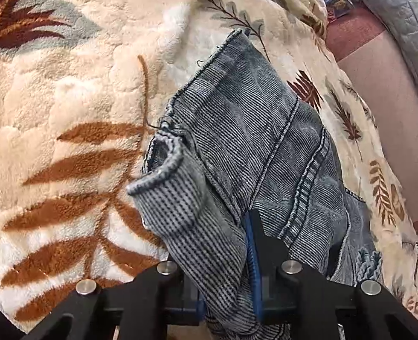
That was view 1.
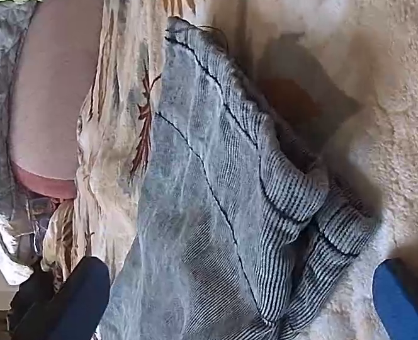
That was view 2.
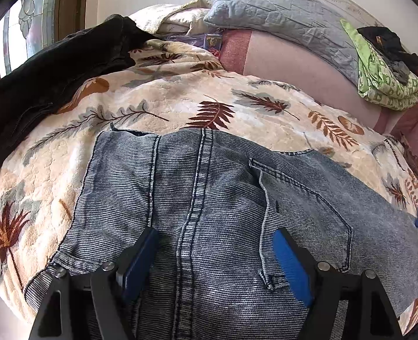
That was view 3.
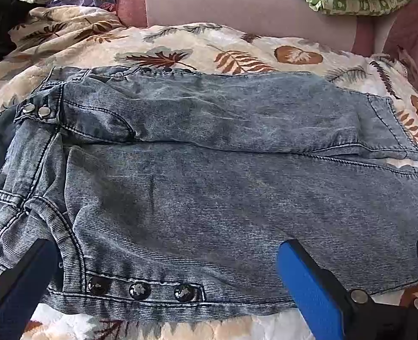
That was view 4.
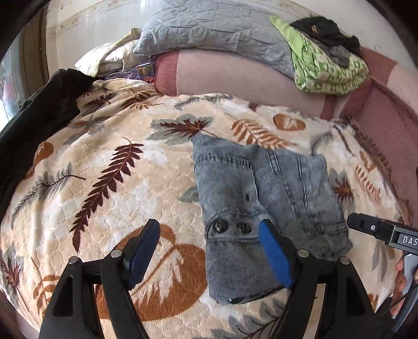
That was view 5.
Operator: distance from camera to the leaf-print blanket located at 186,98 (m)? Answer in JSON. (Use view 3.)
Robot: {"result_m": 0.304}
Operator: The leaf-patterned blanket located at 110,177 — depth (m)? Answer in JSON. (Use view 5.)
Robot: {"result_m": 0.229}
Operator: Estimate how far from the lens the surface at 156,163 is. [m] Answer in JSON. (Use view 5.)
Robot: {"result_m": 0.261}
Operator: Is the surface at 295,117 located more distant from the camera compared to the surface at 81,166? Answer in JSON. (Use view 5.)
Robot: {"result": true}
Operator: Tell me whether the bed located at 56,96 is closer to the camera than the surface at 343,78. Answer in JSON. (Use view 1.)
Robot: {"result": true}
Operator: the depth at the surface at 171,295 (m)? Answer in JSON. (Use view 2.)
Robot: {"result_m": 0.243}
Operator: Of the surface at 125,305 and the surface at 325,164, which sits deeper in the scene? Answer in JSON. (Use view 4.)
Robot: {"result": "surface at 325,164"}
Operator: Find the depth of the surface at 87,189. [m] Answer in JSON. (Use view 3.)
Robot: {"result_m": 0.119}
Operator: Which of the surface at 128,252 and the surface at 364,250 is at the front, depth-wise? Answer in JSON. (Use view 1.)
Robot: {"result": "surface at 128,252"}
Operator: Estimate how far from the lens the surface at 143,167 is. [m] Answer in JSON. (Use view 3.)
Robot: {"result_m": 0.131}
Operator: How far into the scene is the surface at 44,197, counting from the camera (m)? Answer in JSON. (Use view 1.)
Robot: {"result_m": 0.096}
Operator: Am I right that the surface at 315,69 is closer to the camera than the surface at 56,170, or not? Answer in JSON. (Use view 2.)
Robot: {"result": true}
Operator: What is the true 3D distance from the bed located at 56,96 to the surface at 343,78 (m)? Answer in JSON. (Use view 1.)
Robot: {"result_m": 0.587}
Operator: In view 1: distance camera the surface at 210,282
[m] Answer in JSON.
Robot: {"result_m": 0.085}
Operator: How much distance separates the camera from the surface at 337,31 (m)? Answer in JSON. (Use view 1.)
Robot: {"result_m": 0.552}
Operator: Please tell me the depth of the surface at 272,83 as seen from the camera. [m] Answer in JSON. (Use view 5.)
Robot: {"result_m": 0.484}
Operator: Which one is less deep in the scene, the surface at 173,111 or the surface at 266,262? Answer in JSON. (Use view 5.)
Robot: {"result": "surface at 266,262"}
